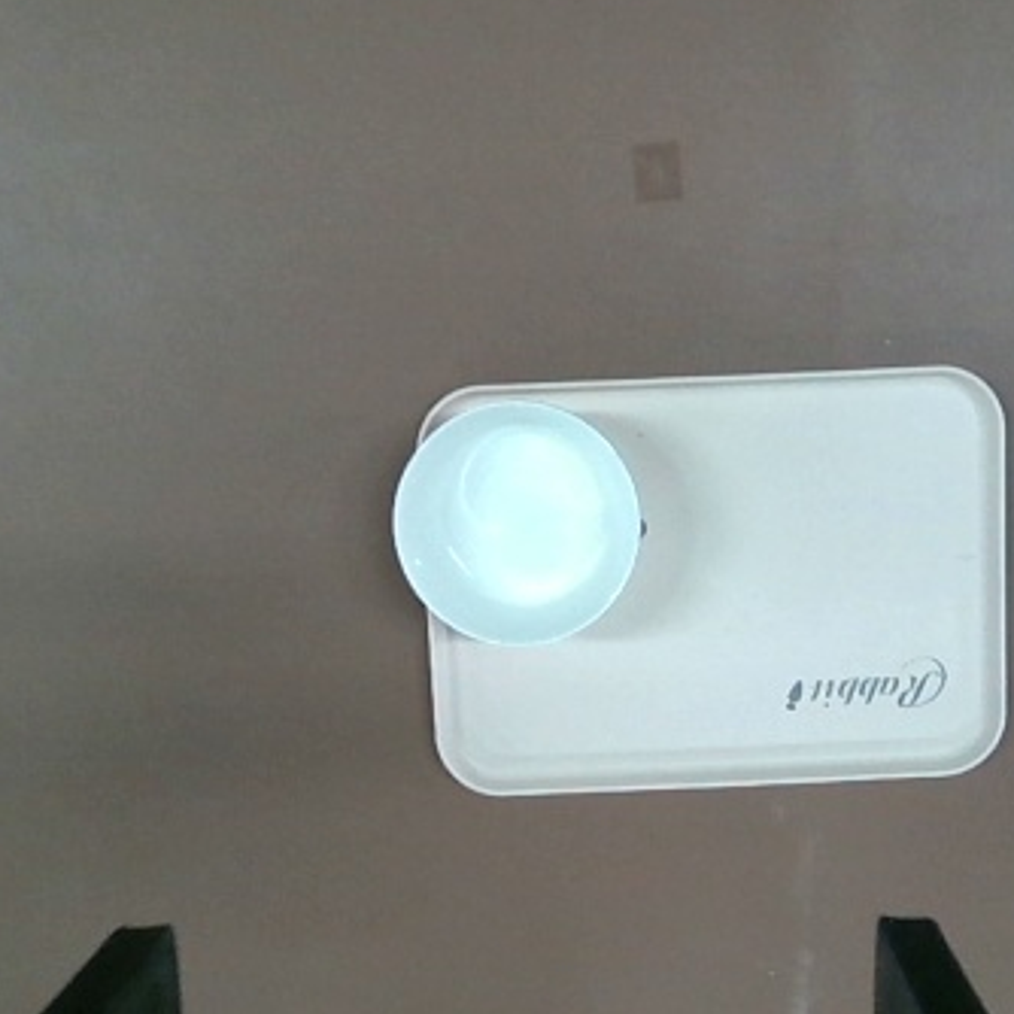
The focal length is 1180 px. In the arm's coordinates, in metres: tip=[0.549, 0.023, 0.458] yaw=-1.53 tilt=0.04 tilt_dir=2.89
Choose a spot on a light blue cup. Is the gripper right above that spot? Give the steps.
Light blue cup: at (514, 499)
Where the gripper would land: (598, 512)
Gap right in the picture ≈ -0.043 m
Gap up in the picture ≈ 0.007 m
Picture right, in the arm's axes = (cos(yaw), sin(yaw)) = (cos(-1.53), sin(-1.53)) = (0.041, -0.999)
Picture up, in the arm's axes = (-sin(yaw), cos(yaw)) = (0.999, 0.041)
Move = gap right × picture right + gap up × picture up = -0.043 × (0.041, -0.999) + 0.007 × (0.999, 0.041) = (0.005, 0.043) m
New position = tip + move = (0.549, 0.023) + (0.005, 0.043) = (0.554, 0.066) m
Length of the move = √(0.005² + 0.043²) = 0.043 m
Lined up (within 0.02 m)? 0.043 ≥ 0.02, so no
